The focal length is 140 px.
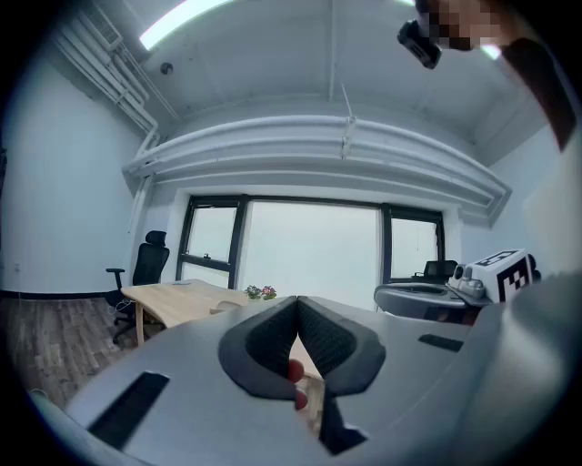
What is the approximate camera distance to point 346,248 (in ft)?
4.667

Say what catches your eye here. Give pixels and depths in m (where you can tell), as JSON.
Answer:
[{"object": "case", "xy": [226, 308]}, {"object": "table", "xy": [176, 296], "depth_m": 0.713}]

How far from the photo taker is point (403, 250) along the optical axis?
1.300 meters

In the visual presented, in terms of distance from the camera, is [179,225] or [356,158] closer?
[356,158]

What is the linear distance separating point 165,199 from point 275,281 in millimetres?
1869

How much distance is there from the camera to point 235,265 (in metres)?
1.445

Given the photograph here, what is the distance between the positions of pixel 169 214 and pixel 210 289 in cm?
121.4

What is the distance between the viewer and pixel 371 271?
1344 mm

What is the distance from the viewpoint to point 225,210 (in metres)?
1.657

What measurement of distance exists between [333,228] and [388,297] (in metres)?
1.386

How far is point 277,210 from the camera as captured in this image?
1.592 m

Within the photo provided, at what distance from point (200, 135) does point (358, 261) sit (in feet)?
6.347

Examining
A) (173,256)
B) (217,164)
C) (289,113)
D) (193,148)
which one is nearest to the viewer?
(289,113)

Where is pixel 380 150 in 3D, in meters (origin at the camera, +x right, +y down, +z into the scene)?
(0.716, -0.664, 0.910)

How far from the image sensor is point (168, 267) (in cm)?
140.6

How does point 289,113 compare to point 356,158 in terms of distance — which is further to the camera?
point 356,158

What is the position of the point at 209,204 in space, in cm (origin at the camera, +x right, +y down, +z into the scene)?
(-112.1, -37.6, 167.6)

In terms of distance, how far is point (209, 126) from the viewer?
88.7 cm
